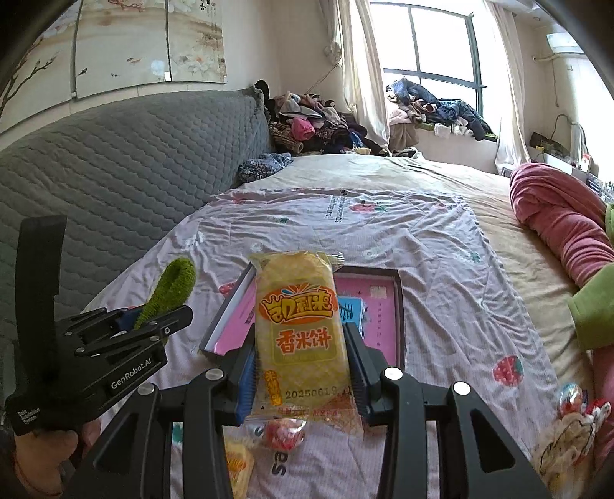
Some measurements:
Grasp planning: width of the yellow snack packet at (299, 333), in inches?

1.5 inches.

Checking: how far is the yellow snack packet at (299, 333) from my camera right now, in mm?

98 millimeters.

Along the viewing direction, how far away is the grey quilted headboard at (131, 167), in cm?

60.7 centimeters.

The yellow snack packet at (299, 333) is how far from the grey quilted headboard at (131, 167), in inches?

34.8 inches.

